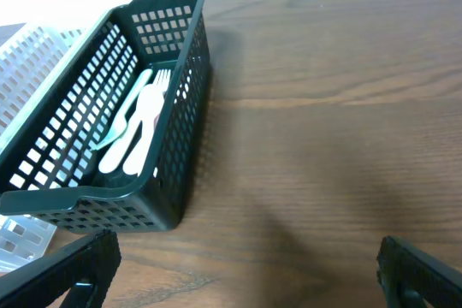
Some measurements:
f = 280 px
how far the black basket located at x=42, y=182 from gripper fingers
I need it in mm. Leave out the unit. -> 218
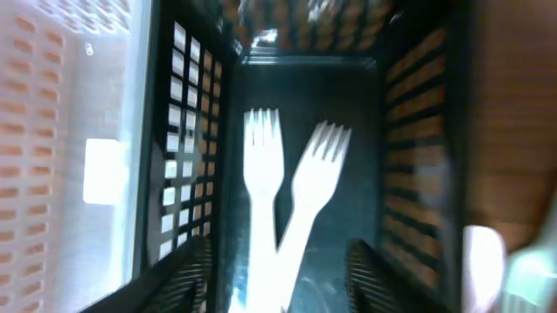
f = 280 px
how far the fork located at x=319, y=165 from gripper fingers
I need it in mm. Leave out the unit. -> 96
